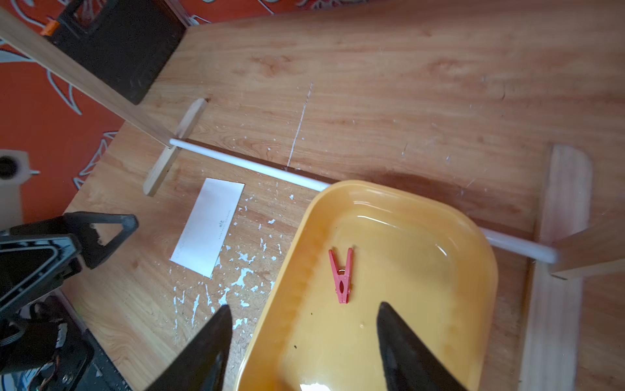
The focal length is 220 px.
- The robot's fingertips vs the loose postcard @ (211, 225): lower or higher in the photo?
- Lower
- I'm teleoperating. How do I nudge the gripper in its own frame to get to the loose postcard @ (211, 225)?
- Left 0.160 meters, down 0.122 meters and forward 0.237 meters
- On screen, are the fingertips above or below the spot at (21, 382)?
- Above
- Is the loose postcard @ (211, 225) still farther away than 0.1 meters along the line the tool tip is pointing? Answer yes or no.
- Yes
